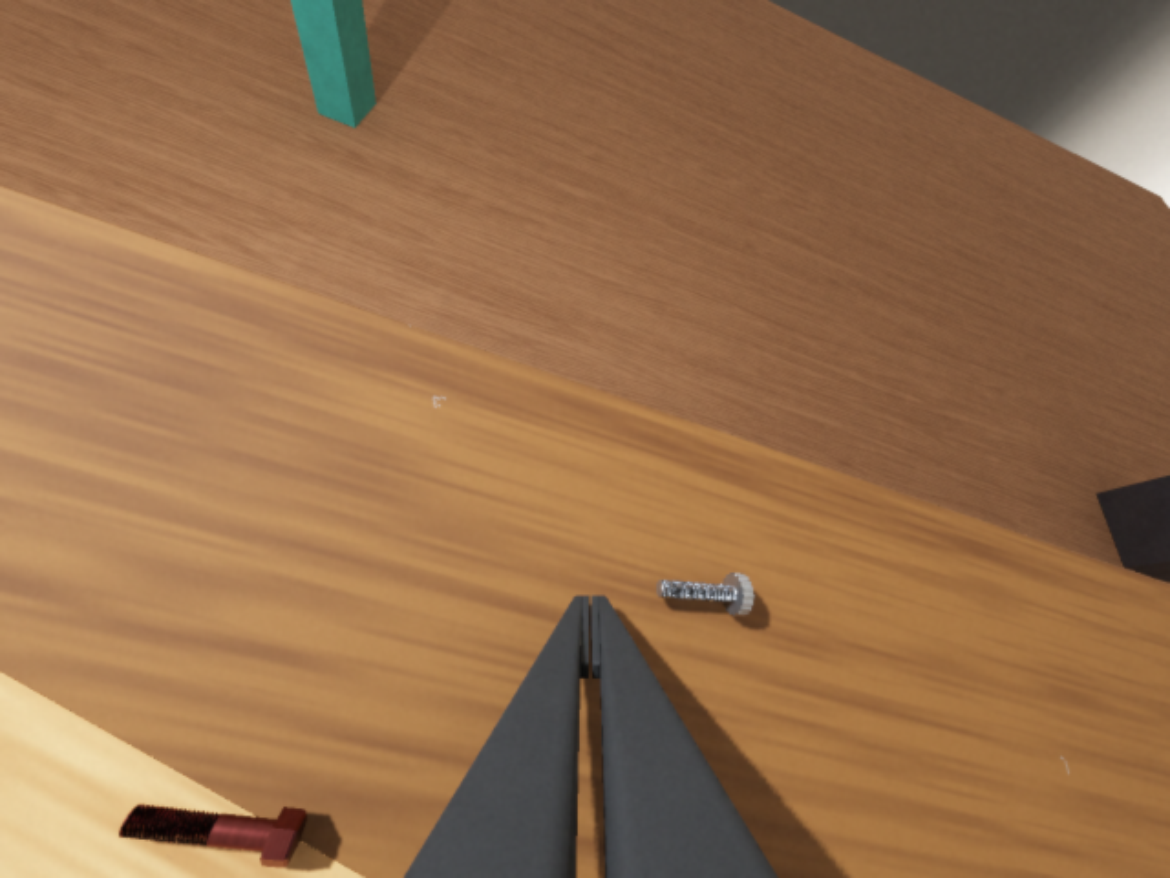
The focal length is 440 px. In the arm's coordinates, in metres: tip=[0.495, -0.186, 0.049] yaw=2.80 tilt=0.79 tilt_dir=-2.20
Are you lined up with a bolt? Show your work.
Bolt: at (728, 593)
Spot straight below the gripper: (586, 602)
Gap right in the image ~ 0.040 m
Gap up in the image ~ 0.003 m
Image right, in the arm's axes = (cos(yaw), sin(yaw)) = (cos(2.80), sin(2.80)) = (-0.942, 0.335)
Image up, in the arm's axes = (-sin(yaw), cos(yaw)) = (-0.335, -0.942)
Move = gap right * image right + gap up * image up = 0.040 * (-0.942, 0.335) + 0.003 * (-0.335, -0.942) = (-0.039, 0.011) m
Goal = tip + move = (0.495, -0.186) + (-0.039, 0.011) = (0.456, -0.175) m
Distance to move = sqrt((-0.039)**2 + 0.011**2) = 0.041 m
Lined up (within 0.02 m)? 0.041 >= 0.02, so no
